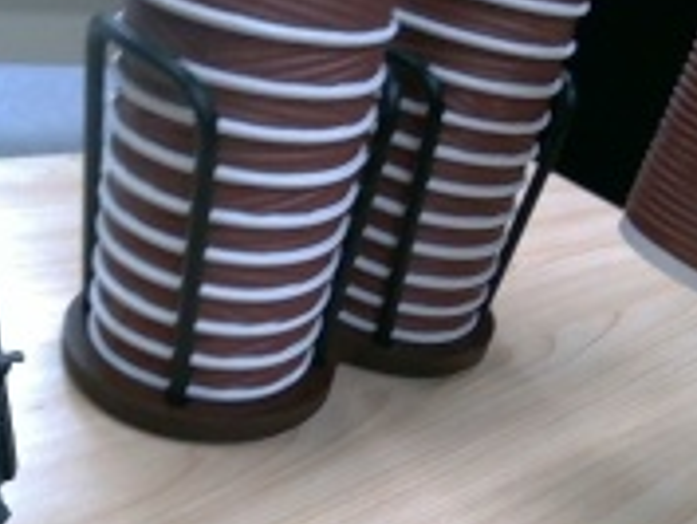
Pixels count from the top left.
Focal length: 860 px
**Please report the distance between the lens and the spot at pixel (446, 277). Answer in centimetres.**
35.8 centimetres

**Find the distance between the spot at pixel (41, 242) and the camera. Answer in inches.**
15.6 inches

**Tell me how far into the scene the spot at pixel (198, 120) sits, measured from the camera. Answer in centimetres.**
24.0 centimetres

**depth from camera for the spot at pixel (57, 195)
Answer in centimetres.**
44.3 centimetres

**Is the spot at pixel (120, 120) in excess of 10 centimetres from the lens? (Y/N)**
Y

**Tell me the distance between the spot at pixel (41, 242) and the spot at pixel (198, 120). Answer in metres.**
0.189 metres

